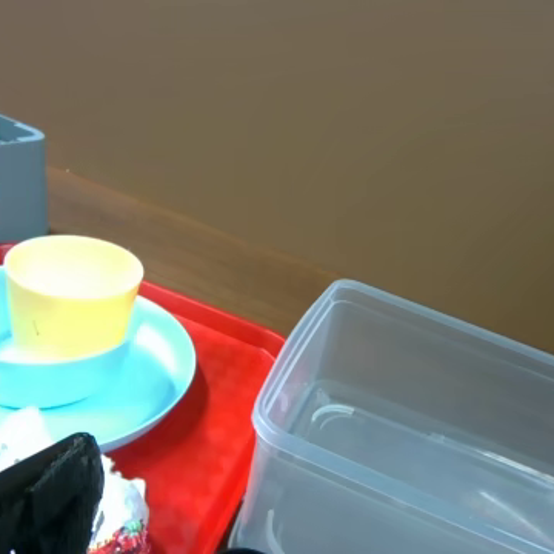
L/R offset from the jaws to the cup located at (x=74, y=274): 16.6 centimeters left.
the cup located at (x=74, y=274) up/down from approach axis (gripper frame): 5.5 centimeters down.
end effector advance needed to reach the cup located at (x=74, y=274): 20.5 centimeters.
